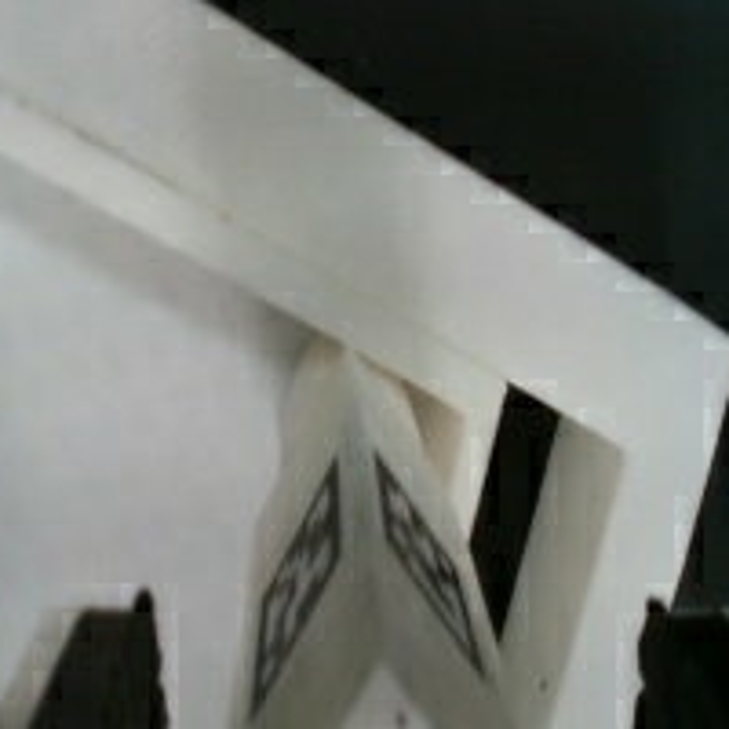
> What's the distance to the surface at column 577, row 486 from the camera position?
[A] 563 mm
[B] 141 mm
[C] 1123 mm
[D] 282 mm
B
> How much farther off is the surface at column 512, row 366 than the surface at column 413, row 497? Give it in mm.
21 mm
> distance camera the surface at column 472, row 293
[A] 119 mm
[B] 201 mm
A
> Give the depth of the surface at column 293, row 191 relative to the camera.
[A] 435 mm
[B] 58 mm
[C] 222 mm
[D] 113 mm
D
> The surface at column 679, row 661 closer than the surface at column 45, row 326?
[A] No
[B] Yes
B
